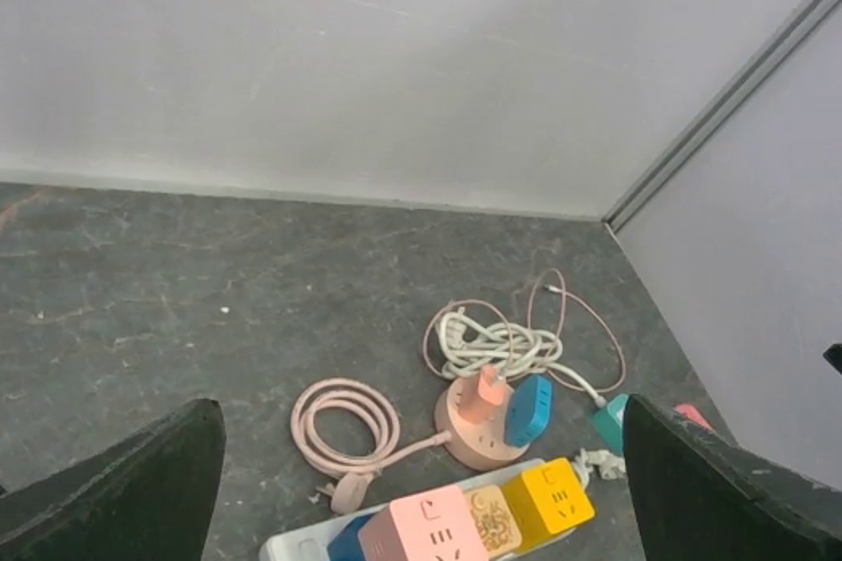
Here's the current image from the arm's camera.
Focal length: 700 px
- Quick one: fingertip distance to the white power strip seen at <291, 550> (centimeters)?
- 42.6 cm
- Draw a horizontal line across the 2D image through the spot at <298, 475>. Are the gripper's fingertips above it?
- yes
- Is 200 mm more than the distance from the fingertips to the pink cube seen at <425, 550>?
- no
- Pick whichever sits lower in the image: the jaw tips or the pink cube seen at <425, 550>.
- the pink cube seen at <425, 550>
